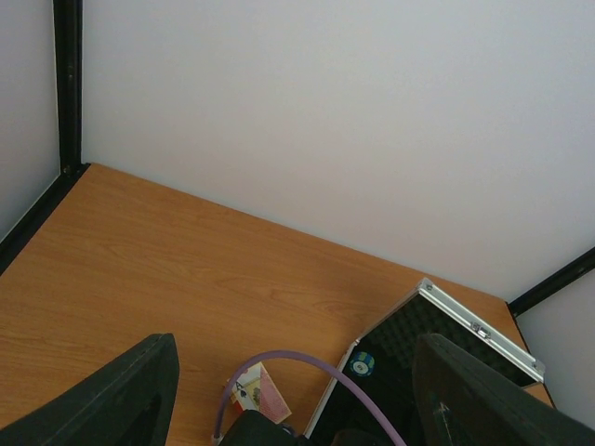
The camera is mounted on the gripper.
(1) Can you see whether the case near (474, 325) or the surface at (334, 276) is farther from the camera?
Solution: surface at (334, 276)
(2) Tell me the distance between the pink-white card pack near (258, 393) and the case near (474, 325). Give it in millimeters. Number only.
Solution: 329
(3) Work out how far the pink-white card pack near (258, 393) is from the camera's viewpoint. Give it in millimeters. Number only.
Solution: 547
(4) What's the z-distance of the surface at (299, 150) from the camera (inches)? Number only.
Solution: 28.7
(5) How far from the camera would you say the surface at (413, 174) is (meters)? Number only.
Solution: 0.758
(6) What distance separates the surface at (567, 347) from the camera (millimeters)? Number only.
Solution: 892
